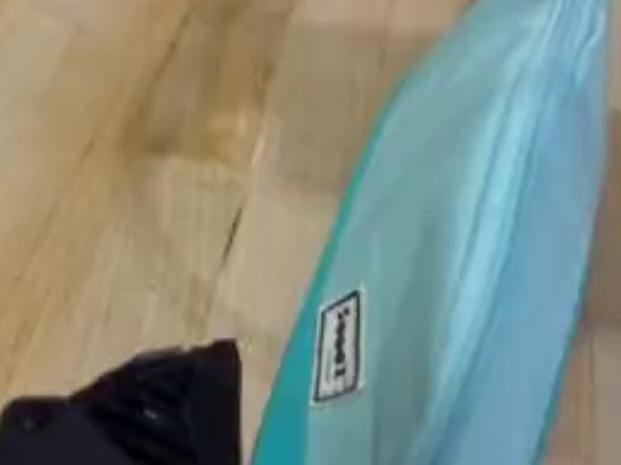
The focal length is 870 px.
Which has the larger depth value, the bag at <468, 315> or the point at <612, 415>? Tell me briefly. -> The point at <612, 415> is deeper.
What's the camera depth reading for the point at <317, 437>? Tell me briefly. -> It's about 9.2 in away.
farther from camera: the point at <140, 276> or the point at <320, 125>? Tell me briefly. -> The point at <320, 125> is the more distant one.
The point at <123, 336> is it farther from camera than the point at <535, 209>? -> yes
How much distance separates the camera from the point at <303, 442>? Tell me briefly. -> I'd say 9.4 in.
